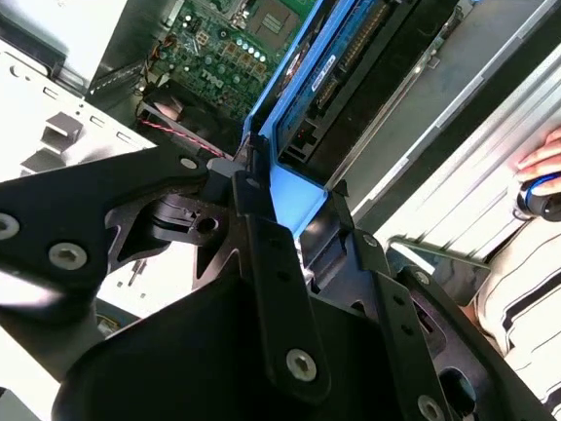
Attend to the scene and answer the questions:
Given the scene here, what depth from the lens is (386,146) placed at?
14.95 inches

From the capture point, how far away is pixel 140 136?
0.294 meters

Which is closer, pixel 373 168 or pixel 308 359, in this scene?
pixel 308 359

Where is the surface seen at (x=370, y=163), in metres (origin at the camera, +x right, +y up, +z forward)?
(0.090, 0.048, 0.390)

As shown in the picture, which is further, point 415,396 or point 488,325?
point 488,325

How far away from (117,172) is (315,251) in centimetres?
7.3

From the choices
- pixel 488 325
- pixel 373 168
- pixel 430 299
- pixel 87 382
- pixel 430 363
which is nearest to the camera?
pixel 87 382

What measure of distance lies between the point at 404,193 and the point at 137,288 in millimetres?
450

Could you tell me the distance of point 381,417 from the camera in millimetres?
71

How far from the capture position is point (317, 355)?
69 millimetres

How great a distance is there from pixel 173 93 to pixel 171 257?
28.0cm

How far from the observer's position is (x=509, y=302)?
55.2cm

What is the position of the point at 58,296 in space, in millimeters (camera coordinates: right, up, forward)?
(-36, -14, 61)

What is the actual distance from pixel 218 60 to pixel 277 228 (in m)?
0.360

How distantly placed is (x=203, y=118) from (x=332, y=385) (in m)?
0.318

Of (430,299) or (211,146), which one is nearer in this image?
(430,299)

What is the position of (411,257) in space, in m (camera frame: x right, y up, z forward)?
(0.184, -0.066, 0.547)

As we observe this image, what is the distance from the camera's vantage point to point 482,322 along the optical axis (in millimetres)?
581

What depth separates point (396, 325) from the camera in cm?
8.7

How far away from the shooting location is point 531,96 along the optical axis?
45.0cm

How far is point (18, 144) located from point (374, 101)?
50.3cm

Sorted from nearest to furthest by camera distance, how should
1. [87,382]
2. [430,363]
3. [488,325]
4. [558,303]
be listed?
[87,382] < [430,363] < [558,303] < [488,325]

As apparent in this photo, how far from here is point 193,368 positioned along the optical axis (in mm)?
63
